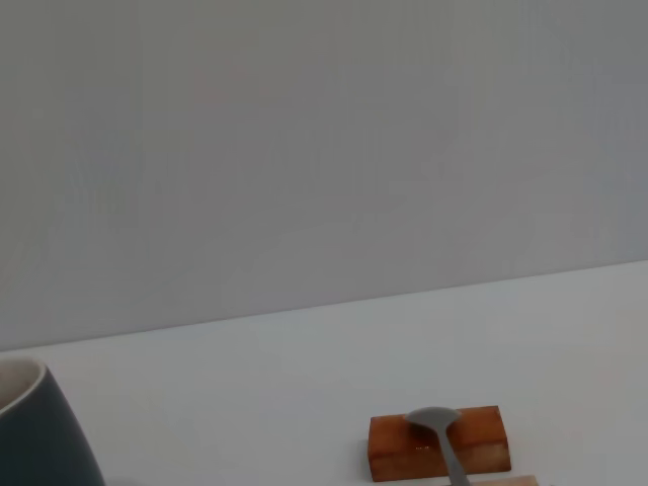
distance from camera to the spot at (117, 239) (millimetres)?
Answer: 495 mm or so.
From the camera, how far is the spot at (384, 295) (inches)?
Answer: The depth is 19.8 in.
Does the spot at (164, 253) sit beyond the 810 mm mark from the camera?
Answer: no
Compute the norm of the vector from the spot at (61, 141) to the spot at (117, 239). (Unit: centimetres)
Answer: roughly 8.5 cm
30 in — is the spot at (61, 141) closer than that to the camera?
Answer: yes
